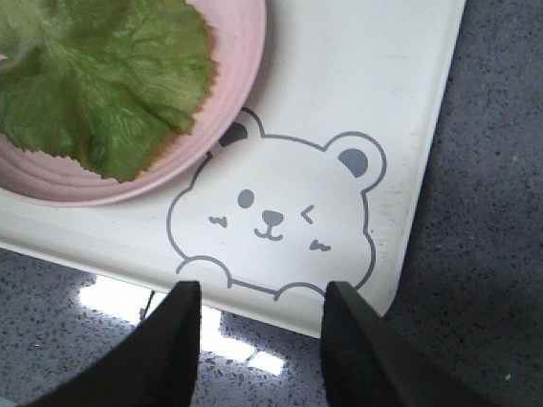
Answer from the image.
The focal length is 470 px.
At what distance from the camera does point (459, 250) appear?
0.248 meters
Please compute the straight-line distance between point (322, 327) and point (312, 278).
0.125 meters
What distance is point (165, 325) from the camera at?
0.091 meters
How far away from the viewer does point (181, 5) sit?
0.265 meters
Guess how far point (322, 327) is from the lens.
0.125 meters
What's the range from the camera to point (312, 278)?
0.250 meters
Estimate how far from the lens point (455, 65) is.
0.262 meters
